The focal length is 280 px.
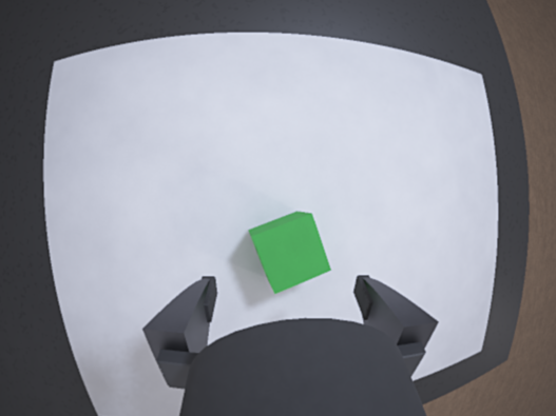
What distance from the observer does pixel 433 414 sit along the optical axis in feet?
3.57

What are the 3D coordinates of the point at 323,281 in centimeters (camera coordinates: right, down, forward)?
(3.6, 5.8, 21.1)

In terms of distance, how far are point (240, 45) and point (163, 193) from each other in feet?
0.43

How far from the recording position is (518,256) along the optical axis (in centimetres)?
26.1

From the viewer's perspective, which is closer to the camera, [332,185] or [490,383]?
[332,185]

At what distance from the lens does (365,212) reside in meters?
0.22

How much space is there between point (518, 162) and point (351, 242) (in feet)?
0.87

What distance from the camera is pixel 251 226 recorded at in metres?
0.20

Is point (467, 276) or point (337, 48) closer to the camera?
point (337, 48)

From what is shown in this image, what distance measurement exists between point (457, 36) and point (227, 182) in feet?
1.02

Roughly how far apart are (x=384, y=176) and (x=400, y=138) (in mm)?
39

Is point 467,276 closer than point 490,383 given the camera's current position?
Yes

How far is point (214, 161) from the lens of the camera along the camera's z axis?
0.640 ft

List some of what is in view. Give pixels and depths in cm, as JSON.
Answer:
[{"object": "block", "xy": [290, 250], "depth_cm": 16.6}]

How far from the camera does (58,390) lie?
0.566 feet

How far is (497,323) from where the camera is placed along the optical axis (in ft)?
0.85

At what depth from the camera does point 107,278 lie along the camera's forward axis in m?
0.18

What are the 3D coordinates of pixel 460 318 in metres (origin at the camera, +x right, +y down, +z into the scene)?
(0.200, 0.118, 0.241)
